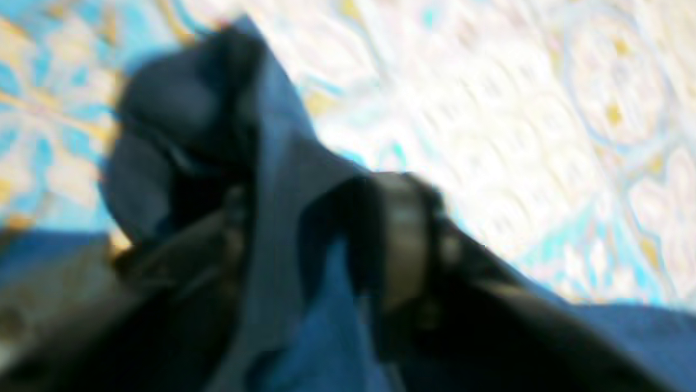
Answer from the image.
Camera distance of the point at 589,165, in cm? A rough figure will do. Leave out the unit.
24
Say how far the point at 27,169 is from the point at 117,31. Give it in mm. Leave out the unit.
56
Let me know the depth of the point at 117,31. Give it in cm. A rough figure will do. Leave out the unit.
16
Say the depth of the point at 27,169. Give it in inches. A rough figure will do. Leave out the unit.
5
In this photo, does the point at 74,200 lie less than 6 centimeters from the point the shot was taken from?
no
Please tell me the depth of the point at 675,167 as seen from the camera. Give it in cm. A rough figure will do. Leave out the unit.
27
